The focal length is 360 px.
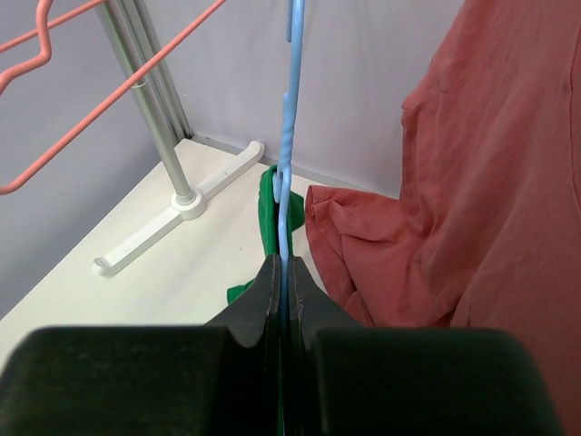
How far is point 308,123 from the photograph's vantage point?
1.977 feet

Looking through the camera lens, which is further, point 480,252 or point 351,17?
point 351,17

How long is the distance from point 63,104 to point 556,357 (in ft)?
2.149

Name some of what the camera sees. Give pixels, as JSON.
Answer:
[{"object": "blue hanger", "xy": [290, 136]}]

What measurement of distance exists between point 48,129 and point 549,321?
0.643 metres

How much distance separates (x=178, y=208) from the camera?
60.9cm

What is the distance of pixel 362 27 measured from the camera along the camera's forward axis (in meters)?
0.438

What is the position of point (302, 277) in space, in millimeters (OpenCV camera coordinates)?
(4, 18, 116)

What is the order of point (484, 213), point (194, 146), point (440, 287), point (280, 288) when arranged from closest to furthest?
point (280, 288) < point (484, 213) < point (440, 287) < point (194, 146)

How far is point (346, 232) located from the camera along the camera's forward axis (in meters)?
0.563

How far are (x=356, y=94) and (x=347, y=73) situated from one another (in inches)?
1.30

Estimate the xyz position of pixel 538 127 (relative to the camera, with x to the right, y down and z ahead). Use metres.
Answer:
(0.144, -0.055, 0.205)

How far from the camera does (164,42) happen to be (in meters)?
0.616

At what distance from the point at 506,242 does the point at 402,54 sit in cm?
30.0

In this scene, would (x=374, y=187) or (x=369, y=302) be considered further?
(x=374, y=187)

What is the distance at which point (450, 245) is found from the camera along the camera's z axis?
348 millimetres

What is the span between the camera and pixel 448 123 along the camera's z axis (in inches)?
14.48

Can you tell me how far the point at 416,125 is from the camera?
428mm
